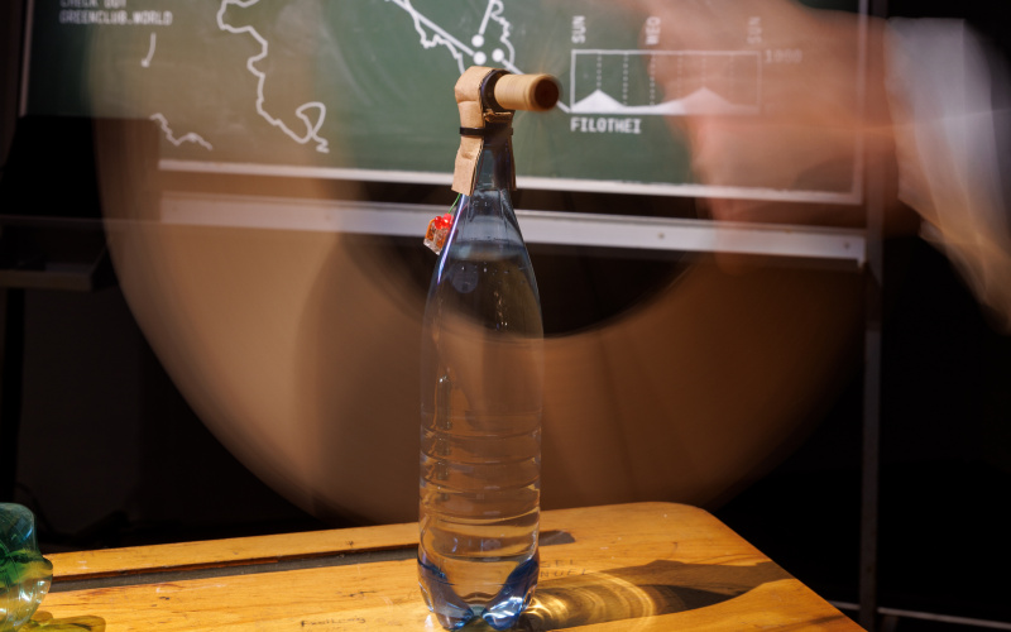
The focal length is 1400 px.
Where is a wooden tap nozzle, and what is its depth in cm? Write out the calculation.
Position in the image: (527, 91)
Opposite edges: (494, 90), (560, 92)
Apparent size = √((560 - 494)² + (92 - 90)²) = 66 px
True size ≈ 4.8 cm
Depth = focal length · true size / apparent size = 1400 · 4.8 / 66 = 101.8 cm
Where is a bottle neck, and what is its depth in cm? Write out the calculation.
Position in the image: (496, 159)
Opposite edges: (492, 190), (501, 124)
Apparent size = √((501 - 492)² + (190 - 124)²) = 67 px
True size ≈ 5.1 cm
Depth = focal length · true size / apparent size = 1400 · 5.1 / 67 = 106.6 cm
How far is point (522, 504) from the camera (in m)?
1.15
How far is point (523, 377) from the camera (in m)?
1.17
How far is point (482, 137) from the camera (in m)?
1.07
